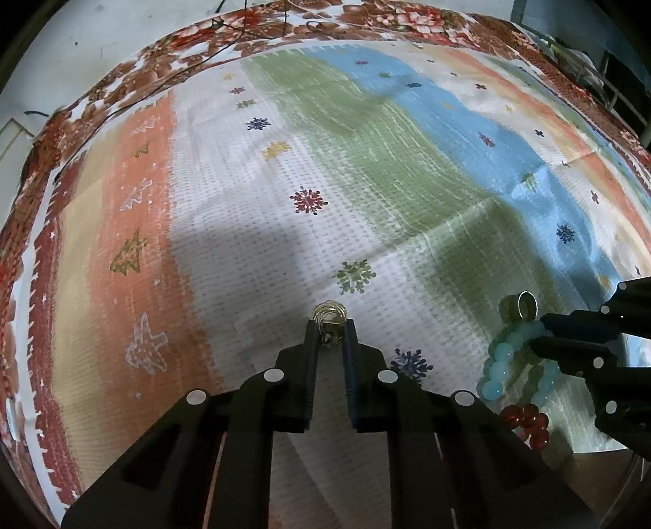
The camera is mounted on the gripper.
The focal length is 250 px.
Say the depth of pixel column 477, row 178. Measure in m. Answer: Pixel column 477, row 178 sits about 0.166 m away.
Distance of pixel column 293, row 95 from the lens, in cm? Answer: Maybe 22.3 cm.
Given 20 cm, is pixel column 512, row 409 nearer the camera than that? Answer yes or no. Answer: yes
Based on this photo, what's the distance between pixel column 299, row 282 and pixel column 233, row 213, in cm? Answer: ~6.6 cm
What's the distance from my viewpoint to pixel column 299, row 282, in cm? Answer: The depth is 13.0 cm.
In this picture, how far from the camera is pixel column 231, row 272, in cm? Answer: It's 13.2 cm away.
